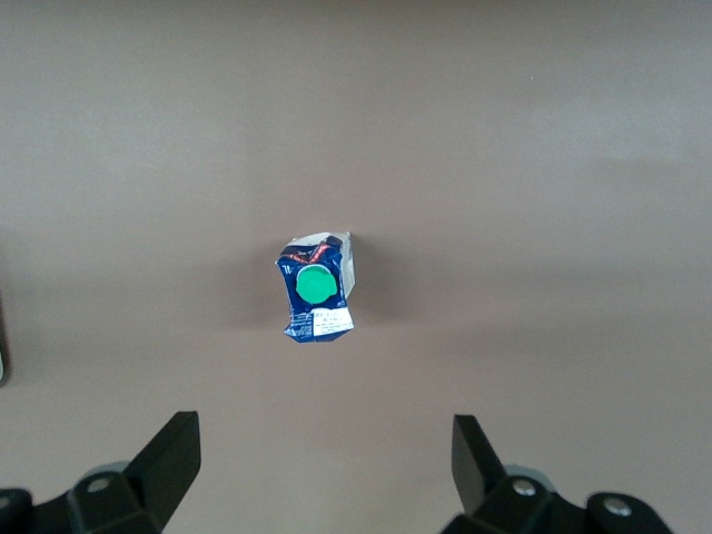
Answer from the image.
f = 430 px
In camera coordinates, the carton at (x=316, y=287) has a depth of 374mm.
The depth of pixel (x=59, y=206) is 548mm.
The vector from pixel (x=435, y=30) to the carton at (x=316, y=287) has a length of 359mm.
